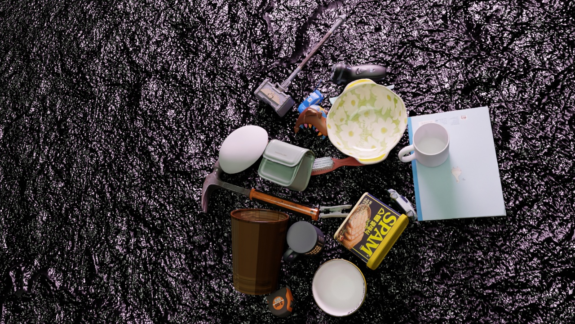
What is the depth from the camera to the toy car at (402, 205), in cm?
92.6
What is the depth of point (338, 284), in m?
0.87
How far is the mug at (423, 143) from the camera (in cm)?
91.0
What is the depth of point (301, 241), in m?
0.92
